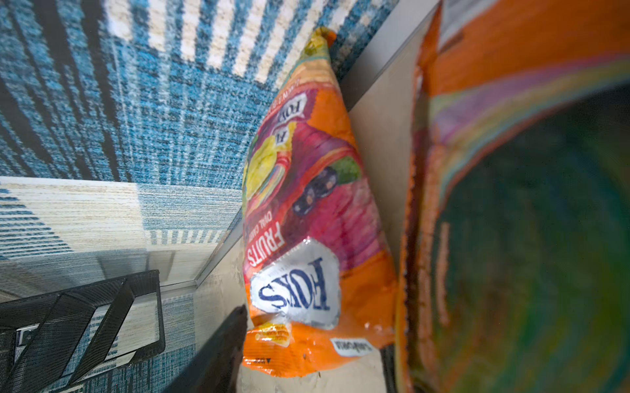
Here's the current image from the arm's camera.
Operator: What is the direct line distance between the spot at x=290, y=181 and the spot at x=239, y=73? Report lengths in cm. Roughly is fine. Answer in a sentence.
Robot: As the crow flies, the spot at x=290, y=181 to the spot at x=239, y=73 is 8 cm.
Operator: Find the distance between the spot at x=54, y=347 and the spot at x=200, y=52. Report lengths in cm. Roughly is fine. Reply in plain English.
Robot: Straight-line distance, the spot at x=54, y=347 to the spot at x=200, y=52: 58 cm.
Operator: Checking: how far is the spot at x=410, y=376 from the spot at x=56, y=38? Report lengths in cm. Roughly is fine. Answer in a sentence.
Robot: The distance separating the spot at x=410, y=376 and the spot at x=56, y=38 is roughly 19 cm.
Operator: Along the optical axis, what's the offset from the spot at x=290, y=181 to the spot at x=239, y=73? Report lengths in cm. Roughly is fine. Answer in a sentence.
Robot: Relative to the spot at x=290, y=181, the spot at x=239, y=73 is further back by 4 cm.
